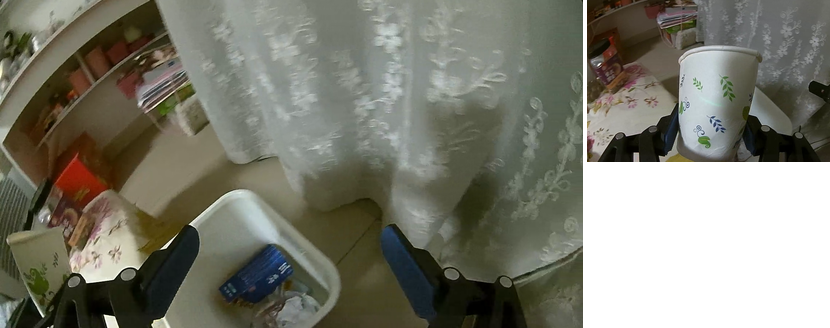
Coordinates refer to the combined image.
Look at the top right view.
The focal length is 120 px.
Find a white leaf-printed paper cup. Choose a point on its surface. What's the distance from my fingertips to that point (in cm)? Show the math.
Where the fingertips would meet: pixel (709, 107), depth ≈ 13.1 cm
White leaf-printed paper cup: pixel (717, 103), depth ≈ 7.3 cm
Forward = object depth - fingertip depth = 7.3 - 13.1 = -5.8 cm
Right of the fingertips ≈ 0.5 cm
Down from the fingertips ≈ -1.8 cm
Straight-line distance = √(forward² + right² + down²) = √((-5.8)² + 0.5² + (-1.8)²) = 6.1 cm
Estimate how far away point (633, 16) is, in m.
0.86
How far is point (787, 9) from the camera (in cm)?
25.0
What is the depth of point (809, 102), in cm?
29.1
